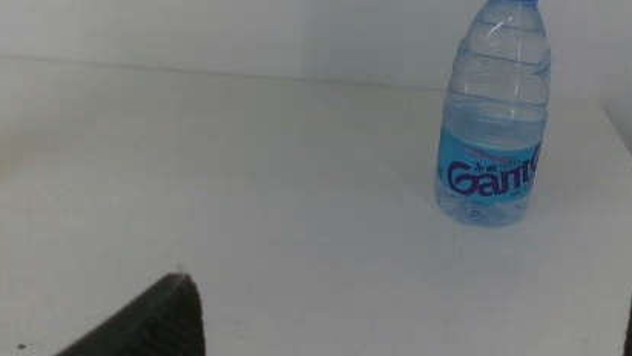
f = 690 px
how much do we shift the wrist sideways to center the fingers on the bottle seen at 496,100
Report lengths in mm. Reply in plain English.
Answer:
63 mm to the right or so.
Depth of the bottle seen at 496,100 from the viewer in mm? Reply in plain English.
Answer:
The camera is 407 mm from the bottle seen at 496,100.
